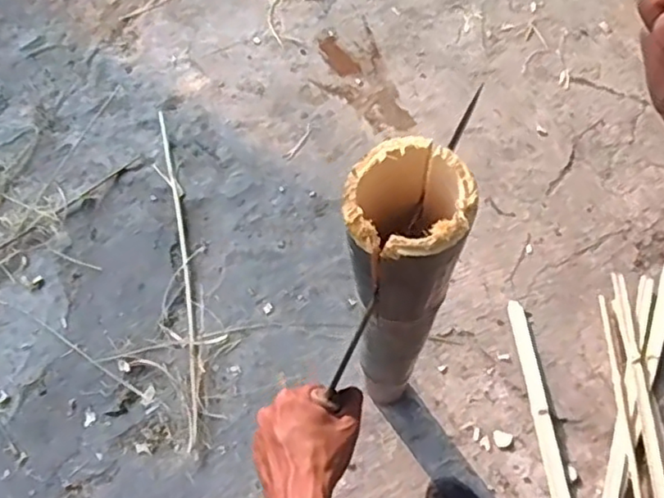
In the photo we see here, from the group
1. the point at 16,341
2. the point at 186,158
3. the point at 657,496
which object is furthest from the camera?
the point at 186,158

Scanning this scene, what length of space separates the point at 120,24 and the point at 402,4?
0.851m

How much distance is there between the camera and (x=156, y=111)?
1.786 m

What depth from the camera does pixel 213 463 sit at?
1424mm

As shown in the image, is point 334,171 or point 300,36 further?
point 300,36

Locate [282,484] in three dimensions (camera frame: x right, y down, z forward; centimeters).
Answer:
(-4.1, 19.3, 52.1)

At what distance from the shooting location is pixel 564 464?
140.0 centimetres

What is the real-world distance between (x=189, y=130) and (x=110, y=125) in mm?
229

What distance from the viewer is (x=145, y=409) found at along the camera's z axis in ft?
4.851

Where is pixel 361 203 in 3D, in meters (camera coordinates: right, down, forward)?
(0.020, -0.031, 0.441)

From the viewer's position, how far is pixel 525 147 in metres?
1.687

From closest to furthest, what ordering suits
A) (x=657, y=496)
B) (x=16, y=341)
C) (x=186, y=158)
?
(x=657, y=496), (x=16, y=341), (x=186, y=158)

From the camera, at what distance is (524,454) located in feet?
4.695

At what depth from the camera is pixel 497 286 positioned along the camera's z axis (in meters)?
1.567

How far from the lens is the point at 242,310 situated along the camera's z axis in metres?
1.557

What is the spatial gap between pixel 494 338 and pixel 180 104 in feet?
3.463

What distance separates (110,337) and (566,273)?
1117mm

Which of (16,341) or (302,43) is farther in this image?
(302,43)

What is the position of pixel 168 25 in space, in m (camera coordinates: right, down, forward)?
(-0.487, -0.665, 1.898)

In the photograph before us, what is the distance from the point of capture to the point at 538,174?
165.9 centimetres

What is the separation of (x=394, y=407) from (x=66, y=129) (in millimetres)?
1172

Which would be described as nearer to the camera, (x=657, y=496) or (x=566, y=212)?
(x=657, y=496)

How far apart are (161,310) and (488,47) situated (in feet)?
3.849
